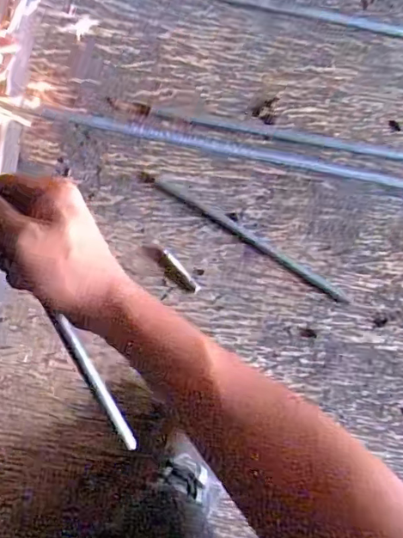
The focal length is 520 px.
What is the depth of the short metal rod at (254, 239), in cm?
61.8
